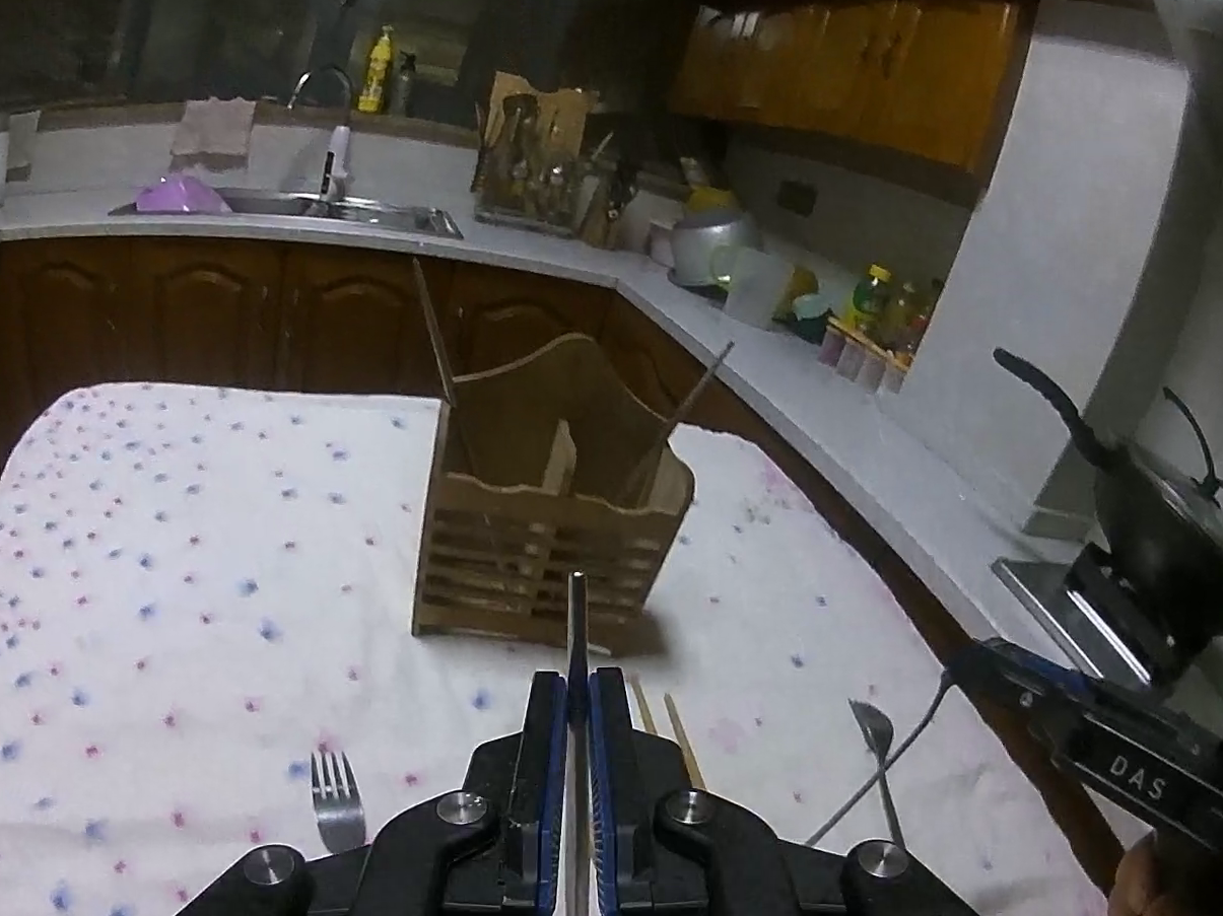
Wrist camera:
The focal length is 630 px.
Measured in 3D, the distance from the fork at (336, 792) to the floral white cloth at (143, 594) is 18.5 centimeters.
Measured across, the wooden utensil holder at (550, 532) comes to 14.5 centimeters.
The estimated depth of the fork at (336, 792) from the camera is 27.2 centimeters.
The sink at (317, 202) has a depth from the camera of 134.9 centimeters.
